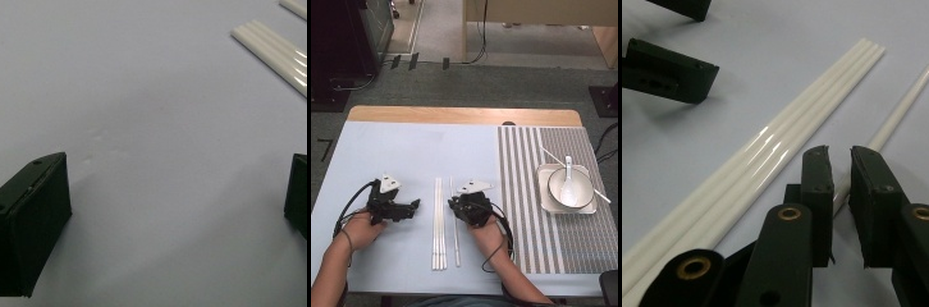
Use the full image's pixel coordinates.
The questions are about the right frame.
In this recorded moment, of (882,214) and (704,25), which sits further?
(704,25)

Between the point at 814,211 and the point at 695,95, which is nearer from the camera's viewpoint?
the point at 814,211

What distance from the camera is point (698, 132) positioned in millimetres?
150

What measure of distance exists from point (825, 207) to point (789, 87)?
3.68 inches

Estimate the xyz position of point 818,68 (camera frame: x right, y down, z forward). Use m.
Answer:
(0.024, -0.048, 0.153)

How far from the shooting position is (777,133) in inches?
5.27

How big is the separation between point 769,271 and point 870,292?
4.8 cm

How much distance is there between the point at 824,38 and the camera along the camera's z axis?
16.6 centimetres

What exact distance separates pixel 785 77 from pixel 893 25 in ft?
0.242

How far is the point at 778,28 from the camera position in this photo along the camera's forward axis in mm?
182

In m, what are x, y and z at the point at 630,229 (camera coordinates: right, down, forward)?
(-0.061, 0.033, 0.129)

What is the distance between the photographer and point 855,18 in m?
0.169

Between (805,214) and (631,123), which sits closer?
(805,214)

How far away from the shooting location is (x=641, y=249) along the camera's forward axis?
0.394 feet

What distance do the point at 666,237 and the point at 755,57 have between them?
111mm

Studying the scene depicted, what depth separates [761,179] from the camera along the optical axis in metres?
0.123

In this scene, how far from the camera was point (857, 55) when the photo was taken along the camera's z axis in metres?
0.149
